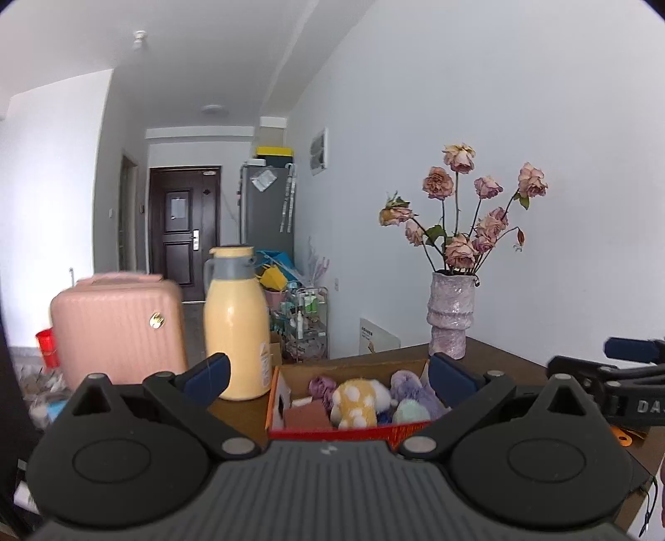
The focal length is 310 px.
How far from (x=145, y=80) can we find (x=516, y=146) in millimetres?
3283

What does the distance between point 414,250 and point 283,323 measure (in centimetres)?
156.7

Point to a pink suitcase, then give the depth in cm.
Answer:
(118, 325), 49.4 cm

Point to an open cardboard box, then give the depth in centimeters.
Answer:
(290, 387), 62.0 centimeters

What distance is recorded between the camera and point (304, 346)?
2.349 metres

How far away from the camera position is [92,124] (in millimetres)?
1905

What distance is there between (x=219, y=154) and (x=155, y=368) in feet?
15.105

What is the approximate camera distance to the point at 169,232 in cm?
431.6

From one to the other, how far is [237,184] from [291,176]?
178.1 cm

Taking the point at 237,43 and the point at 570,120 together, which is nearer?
the point at 570,120

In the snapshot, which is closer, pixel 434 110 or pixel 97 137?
pixel 434 110

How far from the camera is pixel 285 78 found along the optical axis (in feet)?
8.287

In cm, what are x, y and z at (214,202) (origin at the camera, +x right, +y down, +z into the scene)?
(-182.0, -119.5, 451.2)

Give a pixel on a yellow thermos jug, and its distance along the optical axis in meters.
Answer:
(236, 320), 0.581 meters

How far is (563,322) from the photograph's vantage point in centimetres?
65.4

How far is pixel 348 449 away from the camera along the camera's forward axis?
58mm

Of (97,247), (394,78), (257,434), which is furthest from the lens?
(97,247)

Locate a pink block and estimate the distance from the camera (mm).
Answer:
(305, 416), 483 mm

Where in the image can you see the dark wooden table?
(511, 366)

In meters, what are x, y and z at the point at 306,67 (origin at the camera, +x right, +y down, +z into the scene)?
(-0.227, -1.895, 2.323)

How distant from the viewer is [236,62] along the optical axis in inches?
88.50

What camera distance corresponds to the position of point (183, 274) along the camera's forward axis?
447.3 cm
